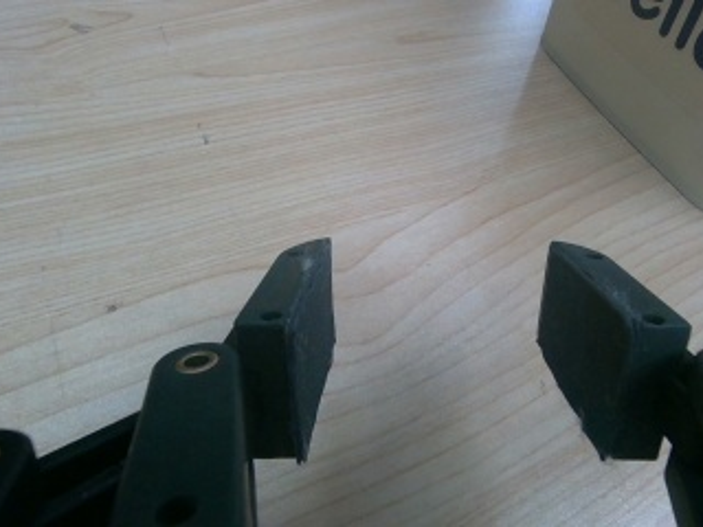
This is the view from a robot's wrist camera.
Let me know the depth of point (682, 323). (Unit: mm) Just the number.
68
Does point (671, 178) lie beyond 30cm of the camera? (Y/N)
N
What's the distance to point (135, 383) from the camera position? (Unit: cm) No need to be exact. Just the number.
13
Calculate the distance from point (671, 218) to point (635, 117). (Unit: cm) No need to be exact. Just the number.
4
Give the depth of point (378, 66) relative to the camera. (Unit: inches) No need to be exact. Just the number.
8
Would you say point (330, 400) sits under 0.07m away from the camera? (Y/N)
N
